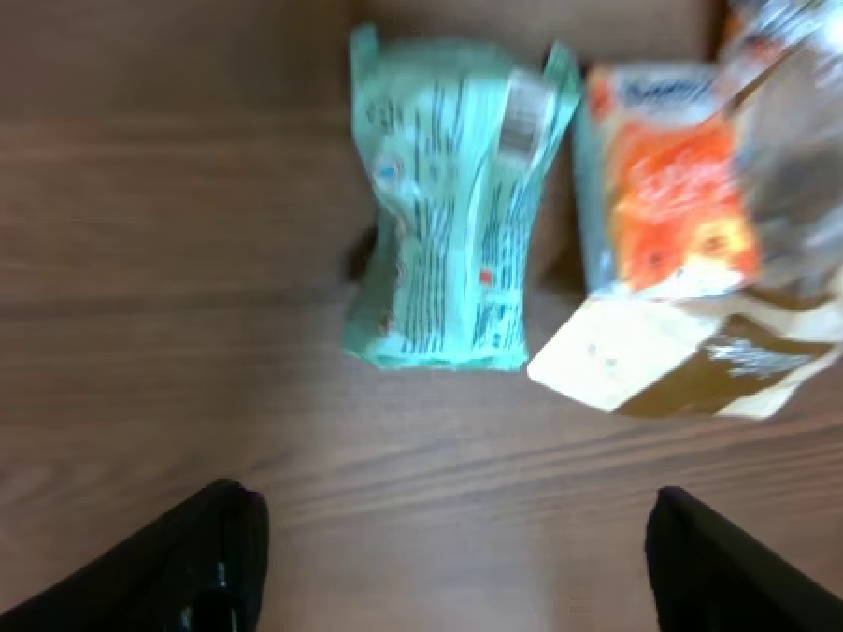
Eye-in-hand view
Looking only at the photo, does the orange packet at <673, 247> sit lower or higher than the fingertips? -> higher
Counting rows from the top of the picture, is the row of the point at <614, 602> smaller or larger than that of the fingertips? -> larger
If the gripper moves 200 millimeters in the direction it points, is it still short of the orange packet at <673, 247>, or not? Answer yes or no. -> no
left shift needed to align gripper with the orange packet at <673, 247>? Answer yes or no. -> no
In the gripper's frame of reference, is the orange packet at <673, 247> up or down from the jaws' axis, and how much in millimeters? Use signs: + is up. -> 4
